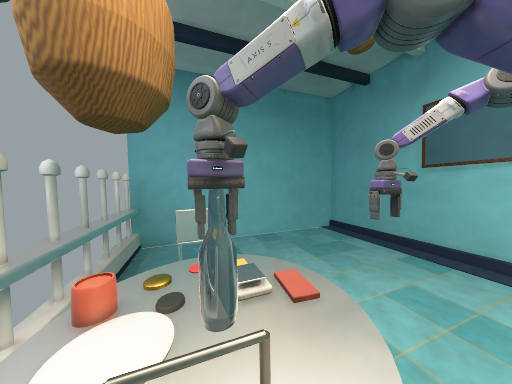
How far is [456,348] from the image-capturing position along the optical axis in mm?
1231

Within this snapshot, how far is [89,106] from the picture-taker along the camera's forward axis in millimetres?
876

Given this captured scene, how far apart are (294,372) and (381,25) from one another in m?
0.598

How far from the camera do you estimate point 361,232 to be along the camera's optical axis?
12.815 feet

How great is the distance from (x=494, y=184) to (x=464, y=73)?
5.034ft

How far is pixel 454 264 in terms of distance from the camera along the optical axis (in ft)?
7.963

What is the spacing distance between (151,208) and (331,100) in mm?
4933

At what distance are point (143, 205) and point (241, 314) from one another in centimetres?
343.6

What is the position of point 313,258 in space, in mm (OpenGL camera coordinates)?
(872, -1009, -2744)

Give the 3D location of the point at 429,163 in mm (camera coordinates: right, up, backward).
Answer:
(2699, 443, -2814)

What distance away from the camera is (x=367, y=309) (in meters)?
1.624

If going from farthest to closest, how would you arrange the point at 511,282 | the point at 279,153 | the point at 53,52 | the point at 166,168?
the point at 279,153, the point at 166,168, the point at 511,282, the point at 53,52

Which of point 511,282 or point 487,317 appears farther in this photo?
point 511,282

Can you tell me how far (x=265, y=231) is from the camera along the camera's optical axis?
418.7 cm

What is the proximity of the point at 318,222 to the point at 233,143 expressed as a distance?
15.889 feet

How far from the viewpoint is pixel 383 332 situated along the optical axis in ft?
4.504

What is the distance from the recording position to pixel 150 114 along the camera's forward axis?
41.84 inches

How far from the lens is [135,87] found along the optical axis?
35.70 inches

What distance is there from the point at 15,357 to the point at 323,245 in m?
3.452

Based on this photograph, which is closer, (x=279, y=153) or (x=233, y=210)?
(x=233, y=210)

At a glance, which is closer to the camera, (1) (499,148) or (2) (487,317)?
(2) (487,317)

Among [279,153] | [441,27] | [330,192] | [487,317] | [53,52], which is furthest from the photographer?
[330,192]

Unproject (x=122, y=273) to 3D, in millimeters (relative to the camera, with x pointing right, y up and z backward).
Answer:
(-1755, -1071, -2378)
